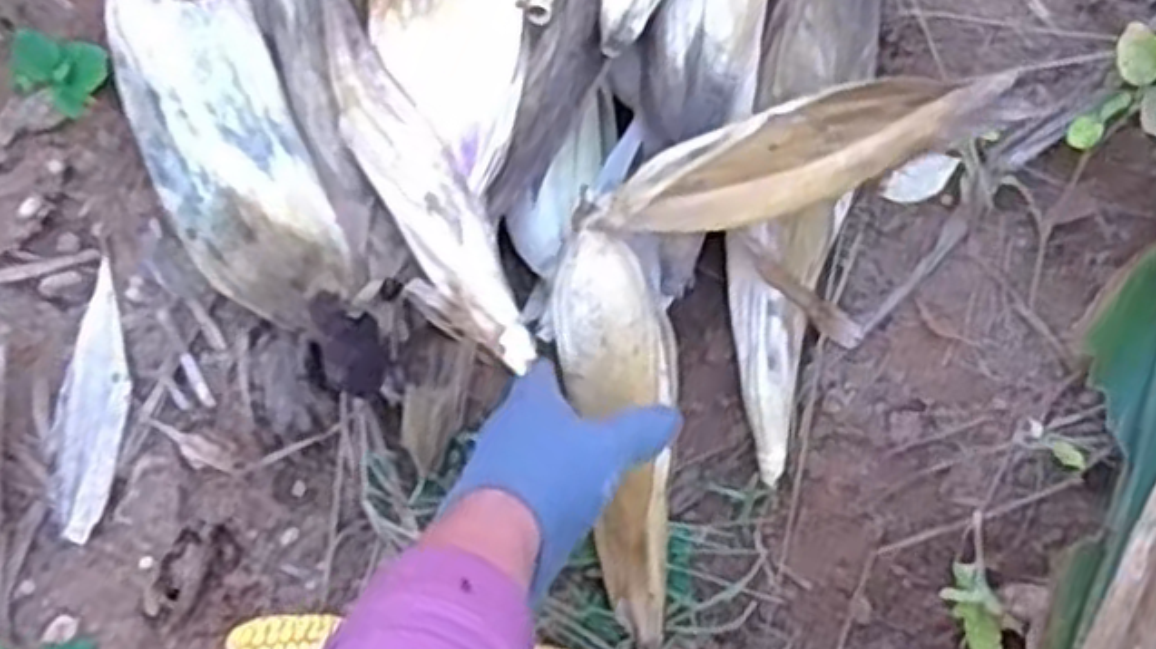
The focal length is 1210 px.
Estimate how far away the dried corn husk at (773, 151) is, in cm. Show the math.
Endpoints: (581, 228), (1022, 71)
Actual span ≈ 20.5 cm
Span in the image = sqrt((1022 - 581)^2 + (228 - 71)^2) = 468 px
Depth = focal length * actual span / span in the image = 1210 * 20.5 / 468 = 53.0 cm
